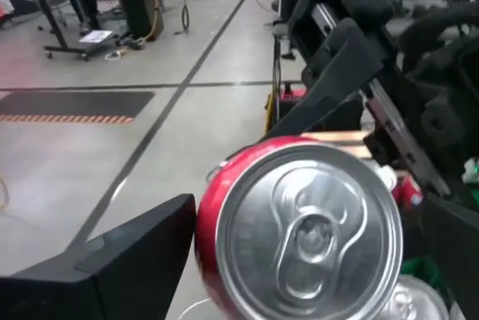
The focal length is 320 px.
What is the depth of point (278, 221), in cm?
8.8
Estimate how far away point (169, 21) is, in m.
4.331
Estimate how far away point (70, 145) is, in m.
2.198
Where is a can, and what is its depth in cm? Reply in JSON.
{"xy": [300, 229], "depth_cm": 8.8}
